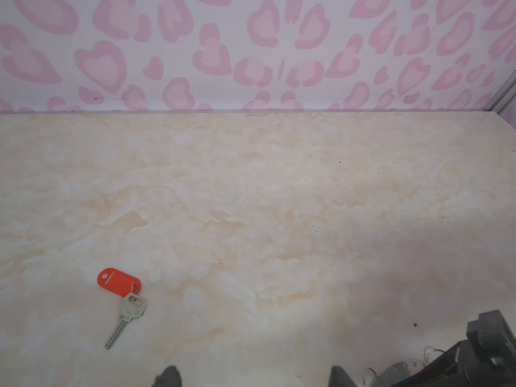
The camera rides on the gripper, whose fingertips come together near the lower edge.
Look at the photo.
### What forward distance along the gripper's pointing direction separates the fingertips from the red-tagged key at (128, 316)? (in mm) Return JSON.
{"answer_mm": 144}

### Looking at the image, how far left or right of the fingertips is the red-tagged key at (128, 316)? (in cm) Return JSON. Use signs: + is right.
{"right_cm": -12.2}

